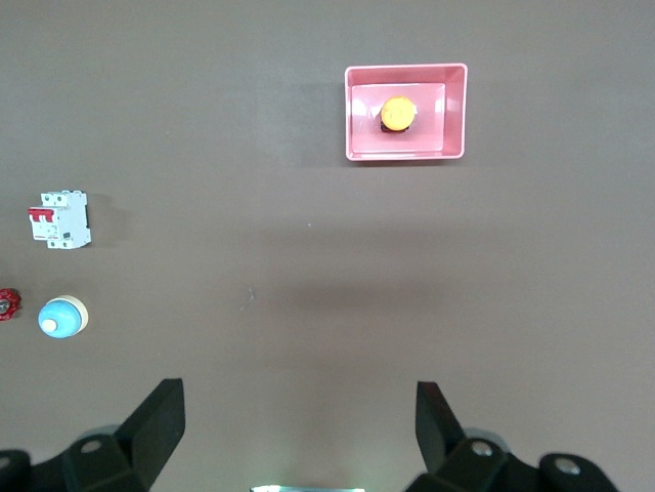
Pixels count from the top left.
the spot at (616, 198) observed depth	0.56 m
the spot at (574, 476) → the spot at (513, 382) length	0.60 m
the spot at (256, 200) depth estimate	0.57 m
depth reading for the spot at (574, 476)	0.09 m
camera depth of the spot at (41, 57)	0.54 m
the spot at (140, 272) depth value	0.60 m
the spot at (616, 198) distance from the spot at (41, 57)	0.82 m
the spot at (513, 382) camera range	0.62 m
